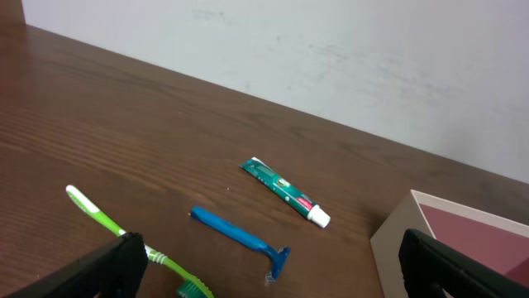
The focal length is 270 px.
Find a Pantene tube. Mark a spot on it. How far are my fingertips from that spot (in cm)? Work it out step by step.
Where the fingertips would meet: pixel (264, 245), depth ≈ 9.5 cm
Pantene tube: pixel (256, 168), depth ≈ 38.2 cm
Forward = object depth − fingertip depth = 38.2 − 9.5 = 28.7 cm
Right of the fingertips ≈ -1.4 cm
Down from the fingertips ≈ -0.7 cm
Total distance = √(forward² + right² + down²) = √(28.7² + (-1.4)² + (-0.7)²) = 28.7 cm
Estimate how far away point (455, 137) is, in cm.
62.2
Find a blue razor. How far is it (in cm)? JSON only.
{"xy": [246, 239], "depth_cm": 27.9}
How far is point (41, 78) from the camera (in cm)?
43.0
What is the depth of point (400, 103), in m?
0.59
